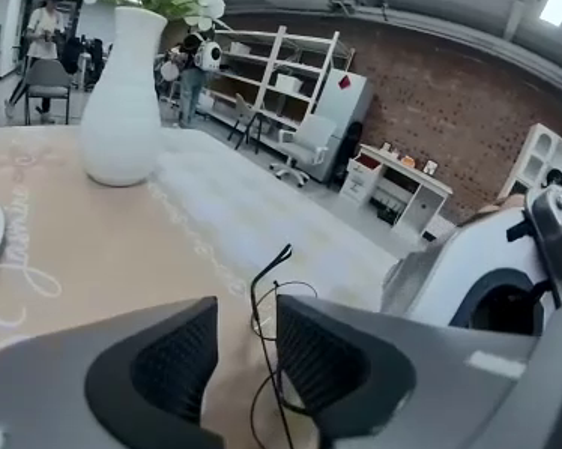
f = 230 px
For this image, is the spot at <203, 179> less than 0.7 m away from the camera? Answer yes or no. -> Yes
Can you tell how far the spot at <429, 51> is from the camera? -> 2.29 m
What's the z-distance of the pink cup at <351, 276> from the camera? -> I don't see the pink cup anywhere in the frame.
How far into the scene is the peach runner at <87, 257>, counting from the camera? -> 0.15 m
